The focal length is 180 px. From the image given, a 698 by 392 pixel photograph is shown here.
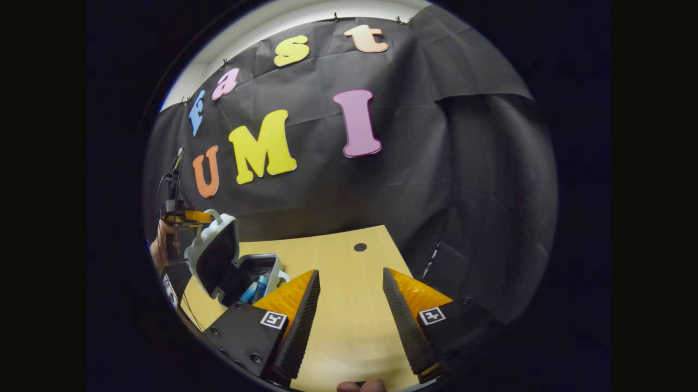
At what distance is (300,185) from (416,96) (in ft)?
2.257

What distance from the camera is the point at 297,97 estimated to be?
0.569m

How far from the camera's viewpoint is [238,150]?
645 millimetres

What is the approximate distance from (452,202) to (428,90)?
2.058 ft

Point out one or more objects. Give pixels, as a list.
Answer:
- lid [214,256]

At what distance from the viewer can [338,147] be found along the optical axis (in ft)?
2.227

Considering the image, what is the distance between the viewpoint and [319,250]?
0.738m

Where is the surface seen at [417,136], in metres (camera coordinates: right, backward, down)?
(0.303, -0.675, -0.373)

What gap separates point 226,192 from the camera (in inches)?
27.54

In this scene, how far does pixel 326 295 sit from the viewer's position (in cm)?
51.6

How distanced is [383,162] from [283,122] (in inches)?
18.20

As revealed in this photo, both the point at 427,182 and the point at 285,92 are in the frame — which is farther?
the point at 427,182

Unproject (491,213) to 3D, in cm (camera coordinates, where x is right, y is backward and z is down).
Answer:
(58.0, -55.9, 0.3)

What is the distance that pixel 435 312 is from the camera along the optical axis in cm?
7.0

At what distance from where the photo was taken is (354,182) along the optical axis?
0.748 meters

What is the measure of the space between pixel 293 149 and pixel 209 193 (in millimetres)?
478

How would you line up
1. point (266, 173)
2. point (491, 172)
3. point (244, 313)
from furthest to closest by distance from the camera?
point (266, 173) > point (491, 172) > point (244, 313)
